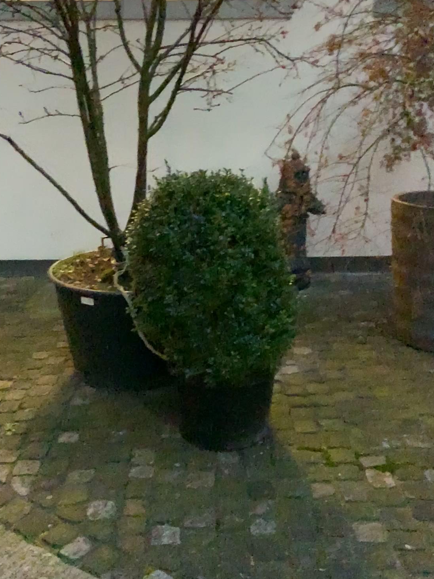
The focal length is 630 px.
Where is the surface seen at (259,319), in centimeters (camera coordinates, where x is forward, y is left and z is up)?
(214, -14, -10)

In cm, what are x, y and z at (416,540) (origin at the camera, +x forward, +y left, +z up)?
(188, -59, -75)

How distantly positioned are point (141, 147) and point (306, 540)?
1533 millimetres

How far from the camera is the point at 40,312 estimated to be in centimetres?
377

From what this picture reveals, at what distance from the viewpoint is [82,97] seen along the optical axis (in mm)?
2276

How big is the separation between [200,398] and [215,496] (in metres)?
0.36

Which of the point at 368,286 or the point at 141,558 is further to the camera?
the point at 368,286

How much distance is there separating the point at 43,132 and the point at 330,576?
3.51m

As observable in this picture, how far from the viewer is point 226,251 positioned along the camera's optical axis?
6.66ft

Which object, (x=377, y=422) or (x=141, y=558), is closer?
(x=141, y=558)

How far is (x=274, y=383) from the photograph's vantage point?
113 inches

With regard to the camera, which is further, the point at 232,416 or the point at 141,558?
the point at 232,416

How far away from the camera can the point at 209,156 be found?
14.1ft

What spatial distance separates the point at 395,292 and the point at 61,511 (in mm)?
1882

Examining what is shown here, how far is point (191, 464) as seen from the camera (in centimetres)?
224

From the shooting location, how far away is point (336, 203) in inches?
113

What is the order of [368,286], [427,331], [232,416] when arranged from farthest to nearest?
[368,286], [427,331], [232,416]

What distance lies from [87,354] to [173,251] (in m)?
0.93

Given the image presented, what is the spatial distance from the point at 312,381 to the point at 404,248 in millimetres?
751

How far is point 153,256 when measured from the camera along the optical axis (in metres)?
2.11

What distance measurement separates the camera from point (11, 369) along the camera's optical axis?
301cm

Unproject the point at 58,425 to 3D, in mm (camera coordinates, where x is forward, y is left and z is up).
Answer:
(2506, 636, -545)

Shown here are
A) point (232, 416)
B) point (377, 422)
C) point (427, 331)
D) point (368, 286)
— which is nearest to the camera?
point (232, 416)
